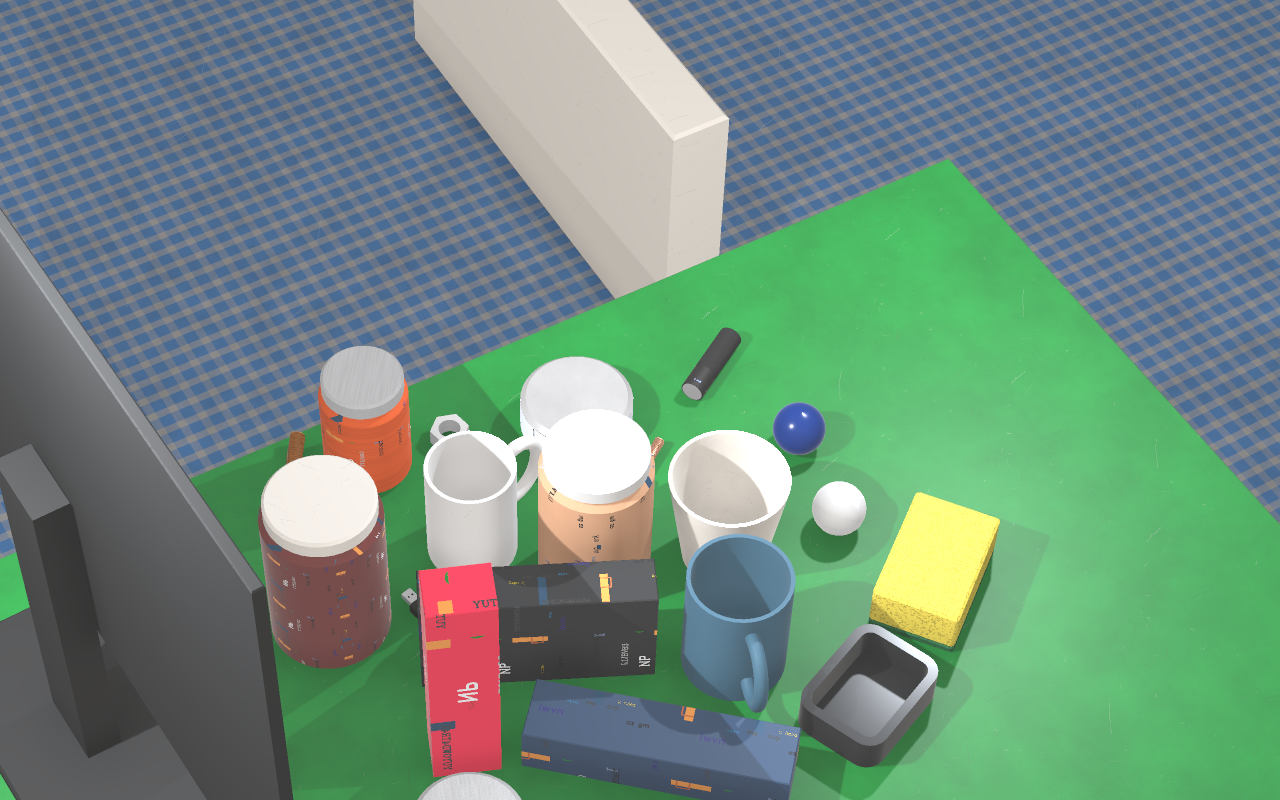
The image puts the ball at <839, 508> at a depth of 2.0 m.
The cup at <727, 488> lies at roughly 2.0 m from the camera.
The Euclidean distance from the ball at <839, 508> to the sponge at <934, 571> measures 0.1 m.
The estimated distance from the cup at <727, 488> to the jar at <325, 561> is 0.3 m.
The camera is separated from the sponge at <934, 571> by 2.0 m.
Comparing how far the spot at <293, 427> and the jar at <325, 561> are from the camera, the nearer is the jar at <325, 561>.
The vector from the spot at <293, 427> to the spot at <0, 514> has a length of 0.4 m.
